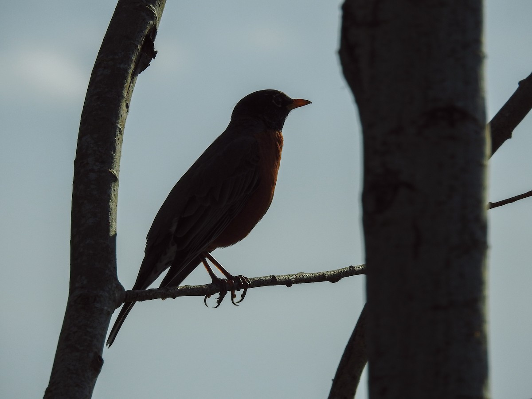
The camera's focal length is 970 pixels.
Query: How far does the camera sit from the spot at <77, 224>? Answer in centimetres. Round it.
Result: 53
Query: Quick one: depth of the bird? Answer in centimetres. Round it.
Result: 77
Query: Estimate the camera's range to the spot at <217, 185>. Answer in centimetres. Round it.
Result: 77
Query: The spot at <393, 5> is how far from the camera? Answer in centimetres. Round it.
Result: 36
